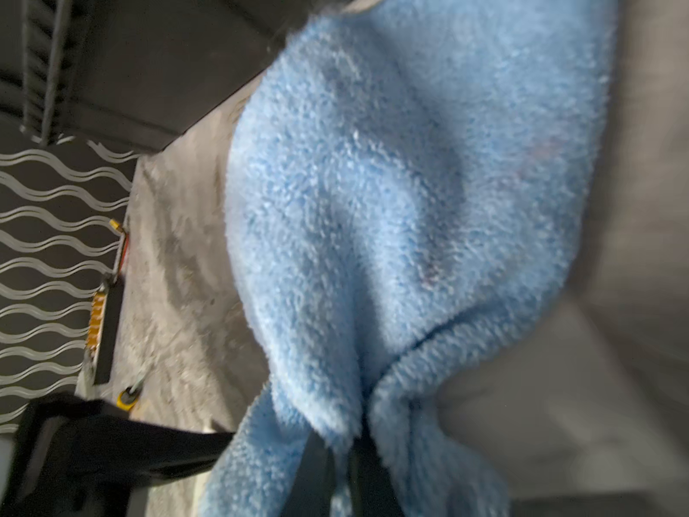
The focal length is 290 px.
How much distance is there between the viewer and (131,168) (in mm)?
504

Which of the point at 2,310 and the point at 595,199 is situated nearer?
the point at 595,199

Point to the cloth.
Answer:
(390, 201)

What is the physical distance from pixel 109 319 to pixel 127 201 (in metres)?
0.205

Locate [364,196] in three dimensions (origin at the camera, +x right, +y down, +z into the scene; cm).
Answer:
(0.6, -1.7, 8.2)

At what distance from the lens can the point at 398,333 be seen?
9.0 centimetres

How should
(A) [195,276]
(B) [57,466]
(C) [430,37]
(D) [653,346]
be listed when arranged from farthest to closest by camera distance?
(A) [195,276]
(B) [57,466]
(C) [430,37]
(D) [653,346]

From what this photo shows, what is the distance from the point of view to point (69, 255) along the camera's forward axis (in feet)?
1.645

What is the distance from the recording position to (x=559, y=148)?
0.073 metres

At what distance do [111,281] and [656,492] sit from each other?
22.51 inches

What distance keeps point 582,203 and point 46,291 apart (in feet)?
2.368

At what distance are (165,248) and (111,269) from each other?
1.104 ft

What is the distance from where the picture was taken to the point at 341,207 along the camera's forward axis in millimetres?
84

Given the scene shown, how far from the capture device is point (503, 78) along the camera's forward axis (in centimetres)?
8.0

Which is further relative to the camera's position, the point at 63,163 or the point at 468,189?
the point at 63,163

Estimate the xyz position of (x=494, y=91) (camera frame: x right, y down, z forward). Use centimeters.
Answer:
(4.2, -4.4, 8.1)

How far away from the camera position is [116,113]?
27.0 centimetres

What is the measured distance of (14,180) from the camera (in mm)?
424
